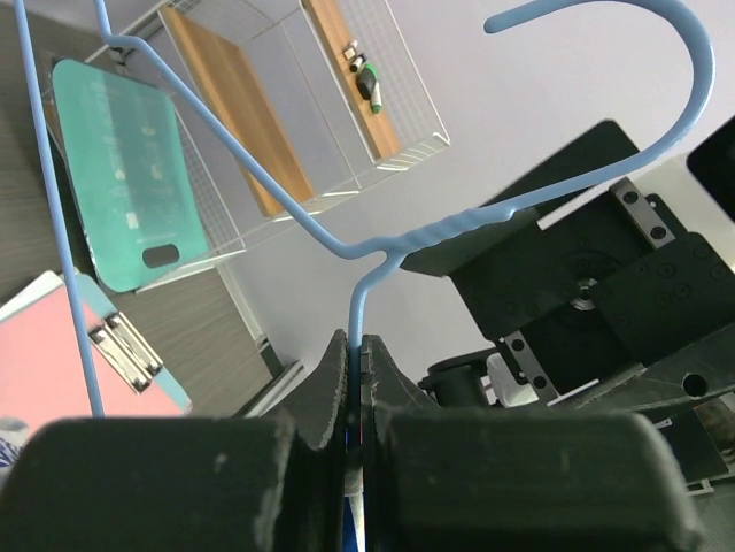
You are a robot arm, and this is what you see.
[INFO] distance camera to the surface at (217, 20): 647mm
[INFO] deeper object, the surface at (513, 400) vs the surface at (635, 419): The surface at (513, 400)
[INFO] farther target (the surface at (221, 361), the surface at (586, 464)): The surface at (221, 361)
